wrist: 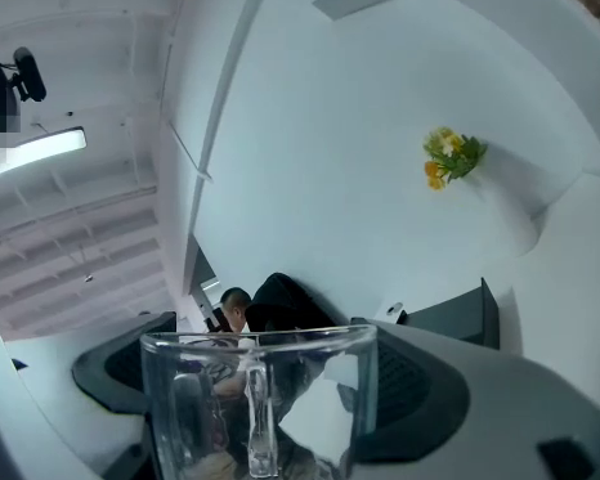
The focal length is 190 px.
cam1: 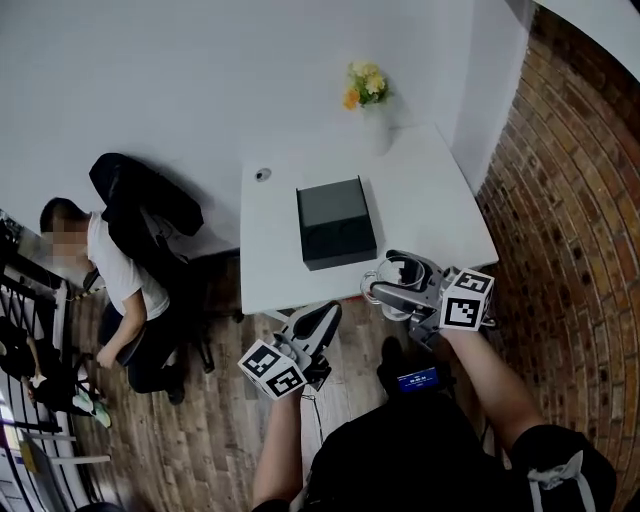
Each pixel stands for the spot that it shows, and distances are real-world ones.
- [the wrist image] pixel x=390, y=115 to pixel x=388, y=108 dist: 0.02 m
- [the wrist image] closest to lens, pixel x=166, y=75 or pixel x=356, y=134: pixel x=356, y=134
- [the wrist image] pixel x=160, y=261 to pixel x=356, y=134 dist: 5.19 m
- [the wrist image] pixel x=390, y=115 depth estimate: 0.51 m
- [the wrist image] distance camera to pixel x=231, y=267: 1.61 m
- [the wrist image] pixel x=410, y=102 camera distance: 0.46 m
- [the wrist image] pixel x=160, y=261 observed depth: 4.14 m
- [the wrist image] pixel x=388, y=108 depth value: 0.50 m
